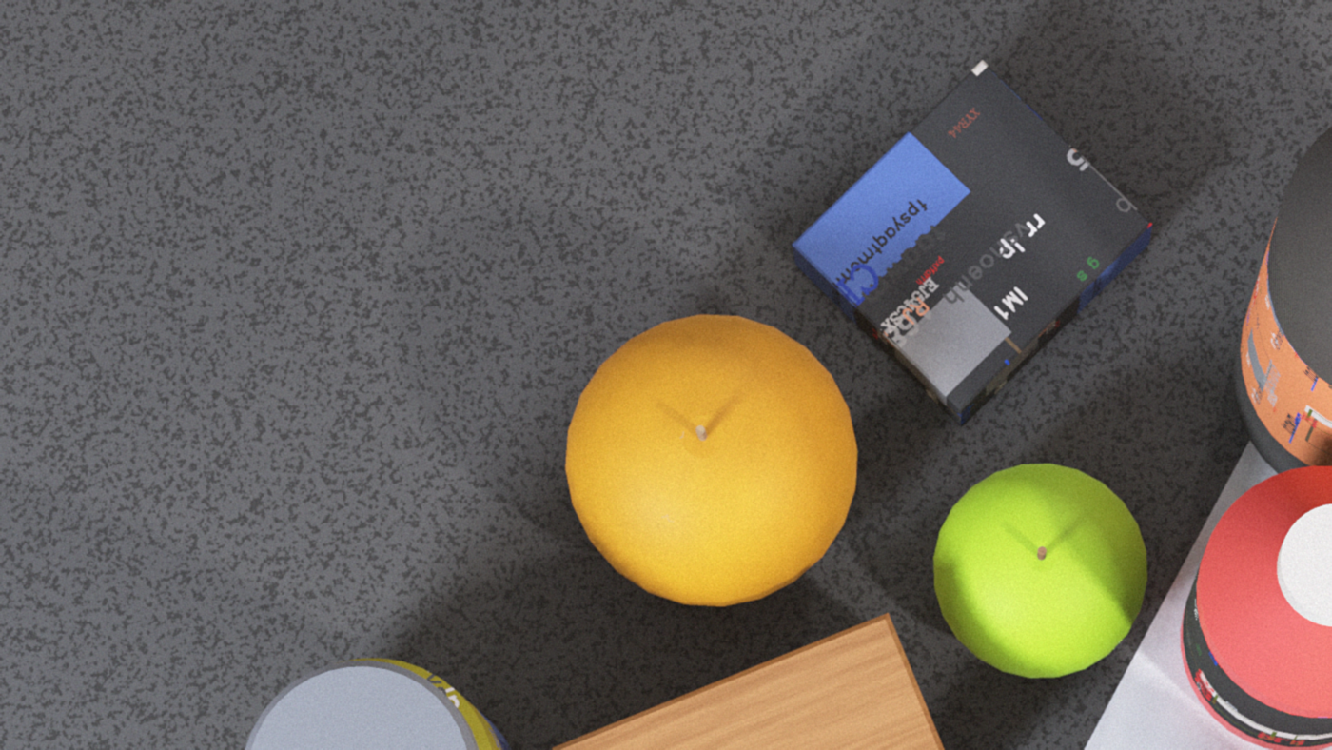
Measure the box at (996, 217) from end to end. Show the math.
Actual size: about 8.2 cm
Endpoints: (872, 340), (1071, 145)
Apparent size = sqrt((1071 - 872)^2 + (340 - 145)^2) = 279 px
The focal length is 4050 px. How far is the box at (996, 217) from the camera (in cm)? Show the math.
Distance = focal length * actual size / apparent size = 4050 * 8.2 / 279 = 119.0 cm
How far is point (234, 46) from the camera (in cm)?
125.0
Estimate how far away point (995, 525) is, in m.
1.149
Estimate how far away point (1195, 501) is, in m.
1.200
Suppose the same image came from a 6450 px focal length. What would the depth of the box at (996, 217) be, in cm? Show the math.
Distance = focal length * actual size / apparent size = 6450 * 8.2 / 279 = 189.6 cm
